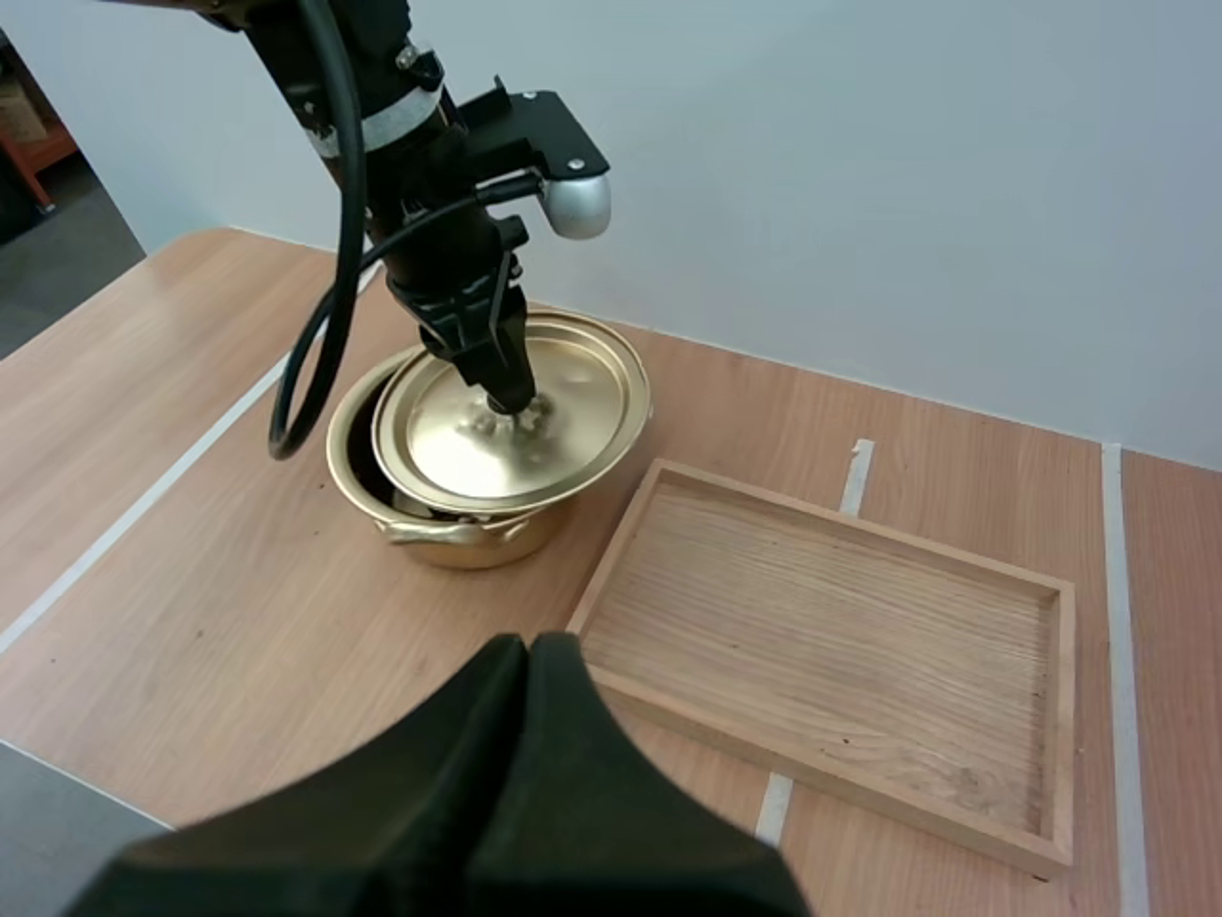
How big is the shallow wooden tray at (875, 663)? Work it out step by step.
Actual span ≈ 26.1 cm
Edges: (605, 553), (1071, 736)
Span in pixels = sqrt((1071 - 605)^2 + (736 - 553)^2) = 501 px
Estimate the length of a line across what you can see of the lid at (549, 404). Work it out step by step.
Actual span ≈ 16.5 cm
Edges: (381, 464), (642, 372)
Span in pixels = sqrt((642 - 381)^2 + (464 - 372)^2) = 277 px
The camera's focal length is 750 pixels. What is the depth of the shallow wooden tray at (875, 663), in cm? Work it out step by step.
Distance from the camera = focal length * actual span / span in pixels = 750 * 26.1 / 501 = 39.1 cm
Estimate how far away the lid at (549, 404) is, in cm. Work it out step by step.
Distance from the camera = focal length * actual span / span in pixels = 750 * 16.5 / 277 = 44.7 cm
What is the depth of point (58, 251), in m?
2.00
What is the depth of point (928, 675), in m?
0.41
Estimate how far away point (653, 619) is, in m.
0.43
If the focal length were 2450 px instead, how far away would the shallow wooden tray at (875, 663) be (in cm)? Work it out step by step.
Distance from the camera = focal length * actual span / span in pixels = 2450 * 26.1 / 501 = 127.6 cm
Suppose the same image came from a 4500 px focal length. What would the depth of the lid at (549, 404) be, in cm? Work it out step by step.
Distance from the camera = focal length * actual span / span in pixels = 4500 * 16.5 / 277 = 268.1 cm
